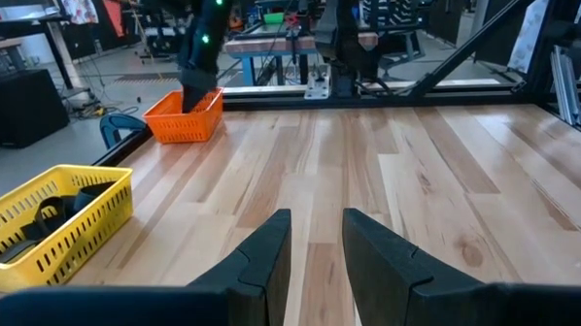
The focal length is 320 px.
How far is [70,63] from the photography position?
4.015m

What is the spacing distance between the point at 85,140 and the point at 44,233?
3.046 meters

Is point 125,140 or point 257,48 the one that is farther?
point 257,48

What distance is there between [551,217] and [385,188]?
0.170 metres

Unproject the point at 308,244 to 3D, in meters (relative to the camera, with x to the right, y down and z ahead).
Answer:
(0.018, 0.083, 0.316)

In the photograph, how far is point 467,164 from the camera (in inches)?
16.74

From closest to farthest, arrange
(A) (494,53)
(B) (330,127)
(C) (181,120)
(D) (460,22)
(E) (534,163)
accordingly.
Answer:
1. (E) (534,163)
2. (C) (181,120)
3. (B) (330,127)
4. (A) (494,53)
5. (D) (460,22)

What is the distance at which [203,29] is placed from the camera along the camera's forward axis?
455 mm

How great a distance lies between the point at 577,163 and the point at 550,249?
0.200 meters

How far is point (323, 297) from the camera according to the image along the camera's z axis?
0.260 metres

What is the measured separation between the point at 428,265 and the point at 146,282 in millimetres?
289

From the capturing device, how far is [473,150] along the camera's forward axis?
17.95 inches

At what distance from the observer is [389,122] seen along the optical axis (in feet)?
1.866

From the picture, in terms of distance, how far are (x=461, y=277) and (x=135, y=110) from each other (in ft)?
12.618

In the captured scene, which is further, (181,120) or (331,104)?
(331,104)

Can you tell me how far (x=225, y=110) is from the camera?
0.693 m

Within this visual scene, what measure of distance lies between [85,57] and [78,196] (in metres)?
5.488

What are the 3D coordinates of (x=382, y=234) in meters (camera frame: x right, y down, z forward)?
(0.024, 0.019, 0.083)

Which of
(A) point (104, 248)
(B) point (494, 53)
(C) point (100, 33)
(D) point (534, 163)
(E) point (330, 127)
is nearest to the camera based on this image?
(A) point (104, 248)

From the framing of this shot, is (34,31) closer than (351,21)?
No

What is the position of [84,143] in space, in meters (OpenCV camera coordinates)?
(-1.861, -0.179, 2.826)

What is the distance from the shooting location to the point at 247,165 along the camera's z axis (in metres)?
0.470

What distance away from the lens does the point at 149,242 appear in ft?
1.104
